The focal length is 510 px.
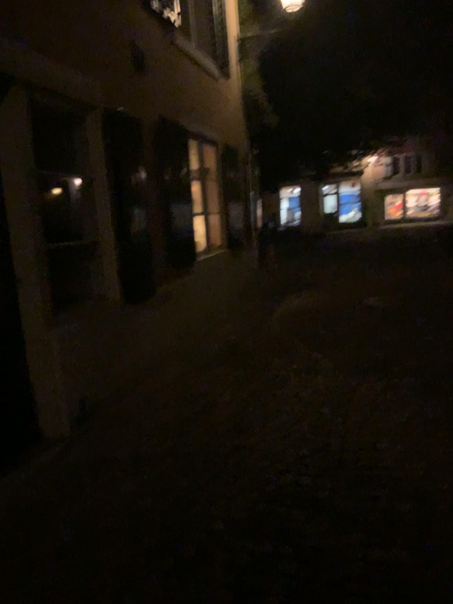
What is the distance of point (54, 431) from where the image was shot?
3275 mm

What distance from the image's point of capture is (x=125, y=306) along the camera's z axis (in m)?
4.11

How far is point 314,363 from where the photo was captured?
14.5 ft

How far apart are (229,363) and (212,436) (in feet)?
4.18

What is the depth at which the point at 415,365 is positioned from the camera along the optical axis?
13.6 feet

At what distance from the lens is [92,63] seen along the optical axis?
12.2ft

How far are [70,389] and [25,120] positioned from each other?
1.72 meters

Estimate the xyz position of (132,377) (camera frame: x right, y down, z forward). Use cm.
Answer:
(-77, 68, 418)

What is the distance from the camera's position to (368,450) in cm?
303

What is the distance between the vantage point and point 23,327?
3.20 m

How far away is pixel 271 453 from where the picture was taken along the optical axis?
10.2ft

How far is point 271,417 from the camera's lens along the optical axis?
141 inches

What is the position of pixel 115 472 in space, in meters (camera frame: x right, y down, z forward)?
(-0.64, 1.03, 2.95)

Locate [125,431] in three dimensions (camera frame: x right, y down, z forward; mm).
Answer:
(-681, 926, 3439)

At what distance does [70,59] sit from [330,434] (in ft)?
10.1
